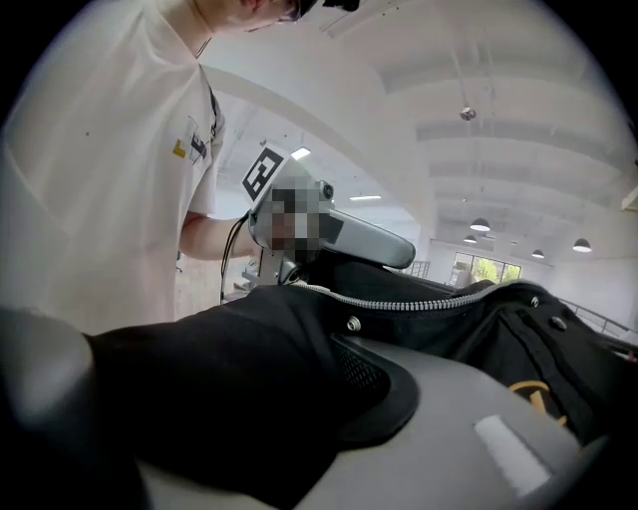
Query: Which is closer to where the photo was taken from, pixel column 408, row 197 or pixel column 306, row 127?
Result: pixel column 306, row 127
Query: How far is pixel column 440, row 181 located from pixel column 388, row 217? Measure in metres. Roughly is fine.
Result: 2.4
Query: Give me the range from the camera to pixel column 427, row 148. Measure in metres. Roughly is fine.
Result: 2.6
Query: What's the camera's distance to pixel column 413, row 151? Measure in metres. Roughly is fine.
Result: 2.5
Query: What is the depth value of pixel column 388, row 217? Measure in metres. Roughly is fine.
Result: 5.7
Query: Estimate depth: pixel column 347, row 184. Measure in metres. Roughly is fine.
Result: 5.7
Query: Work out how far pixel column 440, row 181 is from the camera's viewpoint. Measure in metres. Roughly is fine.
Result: 3.6
